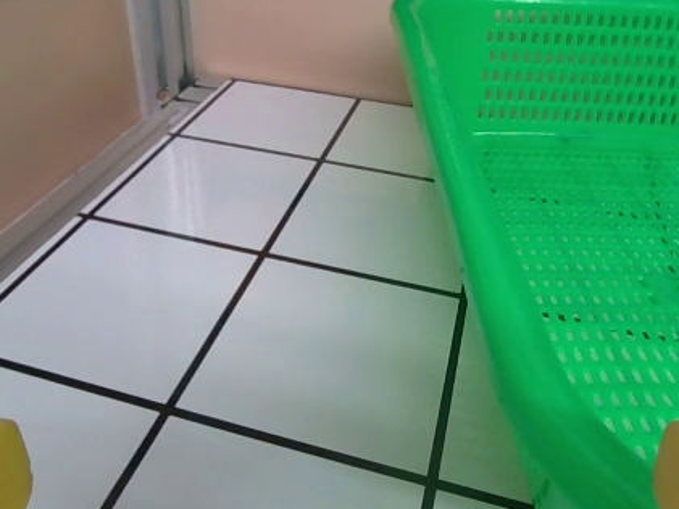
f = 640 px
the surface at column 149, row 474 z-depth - 21.9 cm
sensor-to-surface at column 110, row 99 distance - 46.1 cm
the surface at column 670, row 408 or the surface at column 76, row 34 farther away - the surface at column 76, row 34
